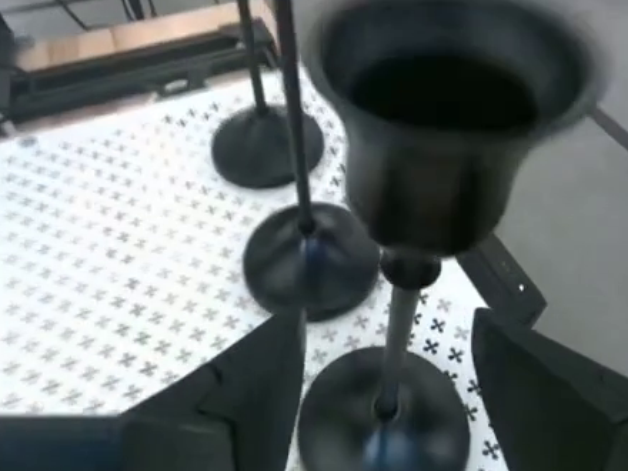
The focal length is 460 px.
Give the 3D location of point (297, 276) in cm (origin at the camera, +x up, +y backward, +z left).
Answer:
(-1.8, -20.3, 0.7)

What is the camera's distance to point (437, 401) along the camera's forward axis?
16.9 centimetres

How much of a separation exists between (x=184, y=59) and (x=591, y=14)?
86.08 inches

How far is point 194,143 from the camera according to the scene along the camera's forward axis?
0.963 ft

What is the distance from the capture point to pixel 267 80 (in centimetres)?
32.8

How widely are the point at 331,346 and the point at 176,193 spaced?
0.129 meters

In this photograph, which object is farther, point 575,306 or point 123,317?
point 575,306

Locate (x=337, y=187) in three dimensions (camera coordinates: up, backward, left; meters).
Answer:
(0.027, -0.261, -0.014)

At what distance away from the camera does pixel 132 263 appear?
0.241 meters

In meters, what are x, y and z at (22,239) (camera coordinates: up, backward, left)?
(-0.002, -0.255, 0.154)

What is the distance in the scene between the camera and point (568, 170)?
1.495m

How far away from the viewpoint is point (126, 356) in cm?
20.9

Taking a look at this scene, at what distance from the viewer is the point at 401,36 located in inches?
3.38

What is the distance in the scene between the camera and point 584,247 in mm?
1309

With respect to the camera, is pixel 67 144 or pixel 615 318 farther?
pixel 615 318

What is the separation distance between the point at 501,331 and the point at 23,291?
0.231 metres

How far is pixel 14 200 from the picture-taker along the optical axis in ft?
0.898

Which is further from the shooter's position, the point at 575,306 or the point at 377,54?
the point at 575,306

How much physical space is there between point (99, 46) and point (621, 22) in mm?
2265

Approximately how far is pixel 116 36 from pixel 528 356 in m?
0.729

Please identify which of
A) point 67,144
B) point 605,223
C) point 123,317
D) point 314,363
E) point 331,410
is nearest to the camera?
point 331,410

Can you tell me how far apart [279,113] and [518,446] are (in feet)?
0.745

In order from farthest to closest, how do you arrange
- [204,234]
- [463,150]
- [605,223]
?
[605,223]
[204,234]
[463,150]
